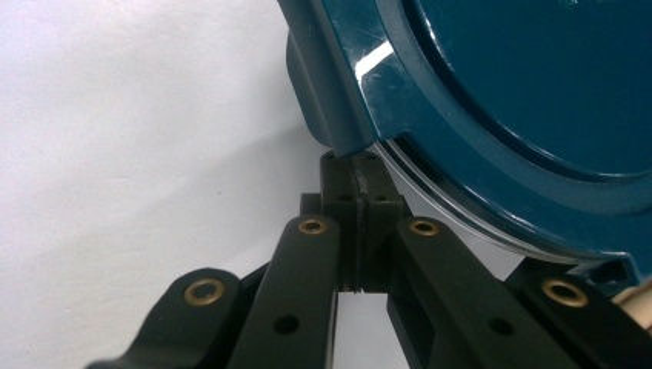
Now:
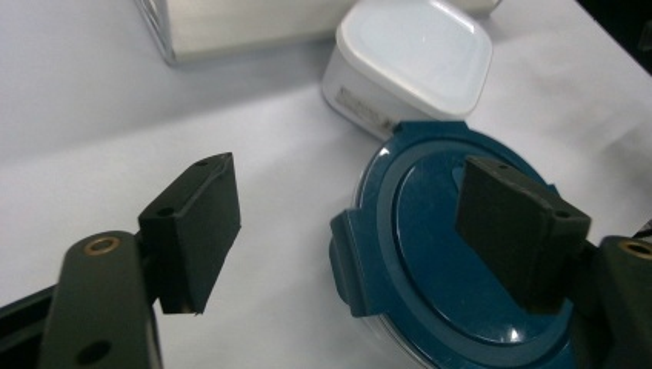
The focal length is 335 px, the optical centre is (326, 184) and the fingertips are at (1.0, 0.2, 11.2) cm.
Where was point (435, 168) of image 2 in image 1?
out of view
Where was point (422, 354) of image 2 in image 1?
[473, 199]
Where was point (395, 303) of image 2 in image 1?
[424, 116]
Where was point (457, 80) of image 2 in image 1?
out of view
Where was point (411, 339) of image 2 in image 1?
[455, 176]
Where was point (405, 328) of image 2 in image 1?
[444, 159]
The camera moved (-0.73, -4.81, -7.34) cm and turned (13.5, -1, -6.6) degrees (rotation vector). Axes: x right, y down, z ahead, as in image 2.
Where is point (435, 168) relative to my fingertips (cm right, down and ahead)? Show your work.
Match in image 1: out of view, so can't triangulate
Depth by eye ≈ 19.0 cm
Right of the camera = (x - centre x) × depth / focal length = (435 - 326) × 19.0 / 335 = 6.2 cm
Down from the camera = (y - centre y) × depth / focal length = (168 - 184) × 19.0 / 335 = -0.9 cm
Offset = (right, down, depth) - fingertips = (6.2, -0.9, 19.0) - (1.0, 0.2, 11.2) = (5.2, -1.1, 7.8) cm
If I closed now, would that point be between the fingertips? no
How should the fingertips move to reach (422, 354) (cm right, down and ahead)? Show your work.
Match in image 1: (473, 199)
Lens distortion: small
Without the rotation = (473, 199) rotated by (-13.5, 1, 6.6) degrees = (479, 299)
Parallax in x = 479 - 422 = 57 px
Pixels from centre = 479 - 326 = 153 px
Depth = (focal length × move right - pixels from centre × move ahead) / parallax = (335 × (-0.73) - 153 × (-7.34)) / 57 = (-244.55 - (-1123.02)) / 57 = 878.47 / 57 = 15.4 cm
Right of the camera = (x - centre x) × depth / focal length = (422 - 326) × 15.4 / 335 = 4.4 cm
Down from the camera = (y - centre y) × depth / focal length = (354 - 184) × 15.4 / 335 = 7.8 cm
Offset = (right, down, depth) - fingertips = (4.4, 7.8, 15.4) - (1.0, 0.2, 11.2) = (3.4, 7.6, 4.2) cm
If I closed now, would that point be between the fingertips? no
